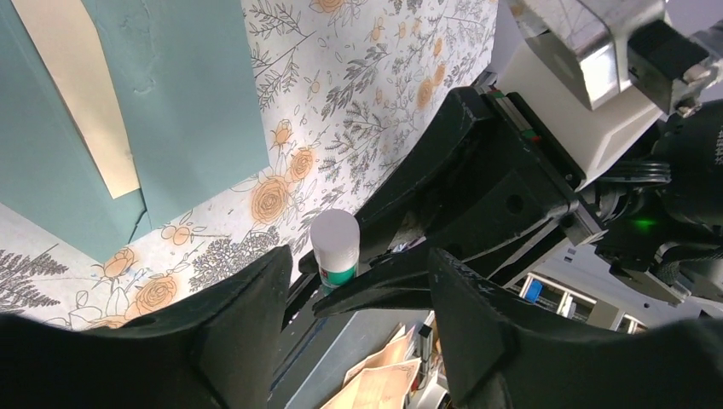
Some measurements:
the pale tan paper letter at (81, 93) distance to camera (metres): 0.17
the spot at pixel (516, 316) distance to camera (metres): 0.08
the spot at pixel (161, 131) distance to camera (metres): 0.20
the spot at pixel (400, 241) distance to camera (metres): 0.21
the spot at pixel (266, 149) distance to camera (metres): 0.27
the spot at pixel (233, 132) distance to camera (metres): 0.24
